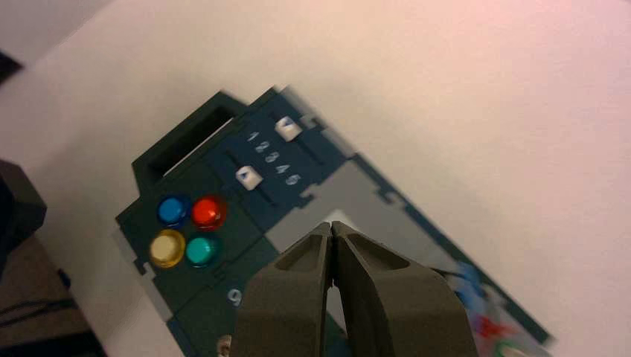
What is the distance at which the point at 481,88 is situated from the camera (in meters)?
0.375

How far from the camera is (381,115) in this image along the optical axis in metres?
0.383

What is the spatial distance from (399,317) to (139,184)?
298mm

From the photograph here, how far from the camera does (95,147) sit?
1.408 feet

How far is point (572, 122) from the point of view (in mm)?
347

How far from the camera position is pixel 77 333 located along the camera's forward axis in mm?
355

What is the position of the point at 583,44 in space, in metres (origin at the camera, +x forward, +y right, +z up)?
(0.373, 0.324, 0.161)

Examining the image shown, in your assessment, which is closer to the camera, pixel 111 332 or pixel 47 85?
pixel 111 332

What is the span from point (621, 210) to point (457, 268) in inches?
8.47

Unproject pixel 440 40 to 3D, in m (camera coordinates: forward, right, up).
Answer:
(0.403, 0.167, 0.180)

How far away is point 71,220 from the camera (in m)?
0.399

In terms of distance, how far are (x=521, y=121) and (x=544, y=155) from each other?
0.045m

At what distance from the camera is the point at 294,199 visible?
0.901 feet

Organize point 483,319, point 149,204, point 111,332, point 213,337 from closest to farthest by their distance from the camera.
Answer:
point 483,319 → point 213,337 → point 149,204 → point 111,332

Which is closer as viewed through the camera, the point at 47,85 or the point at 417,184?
the point at 417,184

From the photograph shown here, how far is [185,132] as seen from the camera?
312 millimetres

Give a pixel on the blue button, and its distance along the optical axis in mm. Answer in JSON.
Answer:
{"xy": [173, 210], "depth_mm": 280}

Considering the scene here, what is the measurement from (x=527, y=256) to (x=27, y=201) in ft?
1.611
